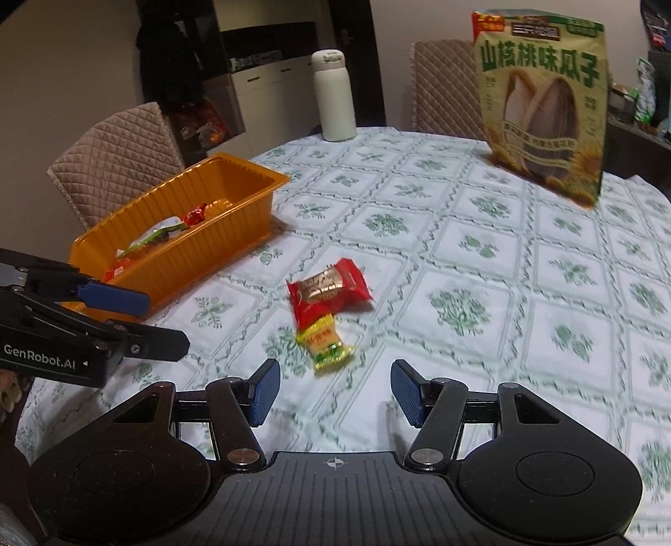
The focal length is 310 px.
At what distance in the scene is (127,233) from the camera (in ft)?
1.238

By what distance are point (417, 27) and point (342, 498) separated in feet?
4.739

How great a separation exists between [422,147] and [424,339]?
39.7 cm

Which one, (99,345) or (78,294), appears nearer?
(99,345)

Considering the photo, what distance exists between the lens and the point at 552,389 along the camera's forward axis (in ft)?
0.555

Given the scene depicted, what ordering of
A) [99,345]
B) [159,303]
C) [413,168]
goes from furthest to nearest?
1. [413,168]
2. [159,303]
3. [99,345]

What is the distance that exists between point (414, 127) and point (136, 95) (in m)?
1.879

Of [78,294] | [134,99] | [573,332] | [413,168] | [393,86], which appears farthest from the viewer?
[134,99]

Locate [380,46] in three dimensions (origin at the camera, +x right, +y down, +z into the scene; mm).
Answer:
(199, -1070, 1062)

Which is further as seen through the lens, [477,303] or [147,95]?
[147,95]

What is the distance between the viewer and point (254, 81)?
1.953 meters

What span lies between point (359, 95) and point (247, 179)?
3010 millimetres

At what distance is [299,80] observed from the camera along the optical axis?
232.7 cm

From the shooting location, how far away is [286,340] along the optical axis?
0.239 m

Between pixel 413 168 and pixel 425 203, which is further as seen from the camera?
pixel 413 168

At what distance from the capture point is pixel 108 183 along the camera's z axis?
2.410 feet

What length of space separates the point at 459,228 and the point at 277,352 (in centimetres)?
22.0

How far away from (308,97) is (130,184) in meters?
2.263

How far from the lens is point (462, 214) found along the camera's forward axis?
0.324m

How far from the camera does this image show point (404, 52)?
1029 millimetres

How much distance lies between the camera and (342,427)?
0.183 m

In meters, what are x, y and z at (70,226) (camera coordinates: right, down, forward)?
(-1.707, -0.415, 1.452)

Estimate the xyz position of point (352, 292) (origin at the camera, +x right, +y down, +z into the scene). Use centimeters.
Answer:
(1.3, 0.1, 23.8)
